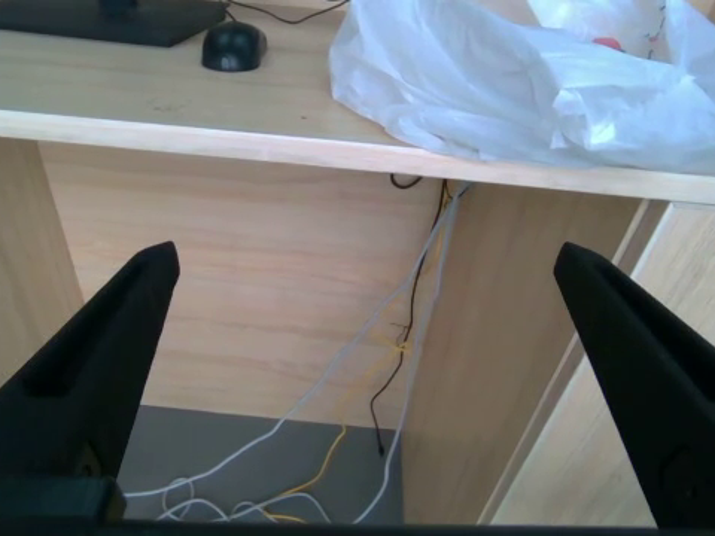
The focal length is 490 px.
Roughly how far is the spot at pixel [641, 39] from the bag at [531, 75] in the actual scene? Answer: 0.201 m
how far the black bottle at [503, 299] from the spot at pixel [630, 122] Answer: I don't see a black bottle.
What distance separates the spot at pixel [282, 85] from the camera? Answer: 0.408 m
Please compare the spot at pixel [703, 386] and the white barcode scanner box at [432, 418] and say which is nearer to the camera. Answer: I can't tell, because I don't see any white barcode scanner box.
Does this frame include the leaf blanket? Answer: no
